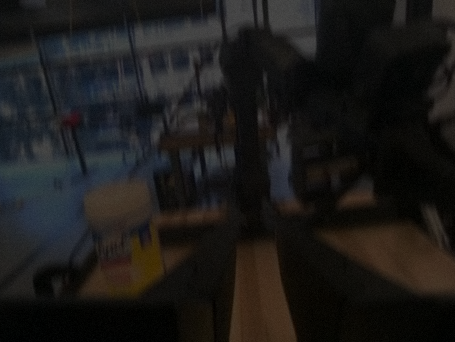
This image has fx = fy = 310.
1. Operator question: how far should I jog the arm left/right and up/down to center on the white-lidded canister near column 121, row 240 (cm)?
left 18.2 cm; down 20.7 cm
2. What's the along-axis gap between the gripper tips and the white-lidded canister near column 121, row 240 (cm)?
31.9 cm
